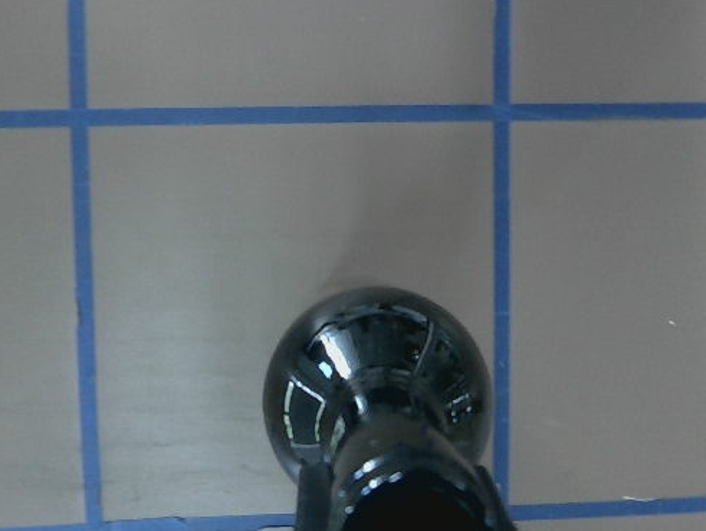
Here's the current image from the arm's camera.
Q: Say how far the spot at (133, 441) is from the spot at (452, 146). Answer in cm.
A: 25.2 centimetres
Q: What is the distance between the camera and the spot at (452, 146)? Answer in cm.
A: 38.5 centimetres
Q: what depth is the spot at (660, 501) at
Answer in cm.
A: 40.8 centimetres
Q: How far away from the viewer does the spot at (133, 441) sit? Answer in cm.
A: 38.6 centimetres
